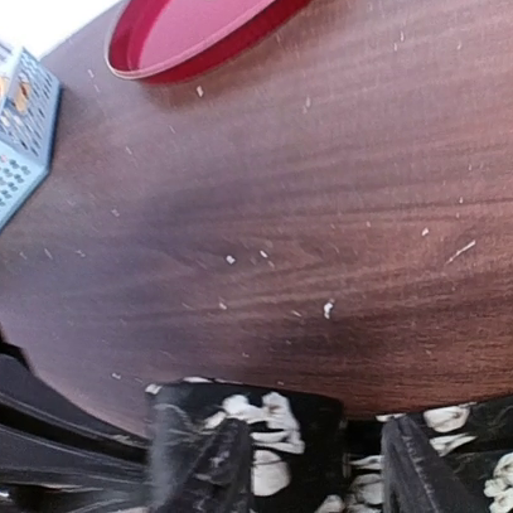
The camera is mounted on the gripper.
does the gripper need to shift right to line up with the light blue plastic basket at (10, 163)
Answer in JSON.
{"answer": false}
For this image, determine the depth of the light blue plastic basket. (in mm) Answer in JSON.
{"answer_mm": 372}
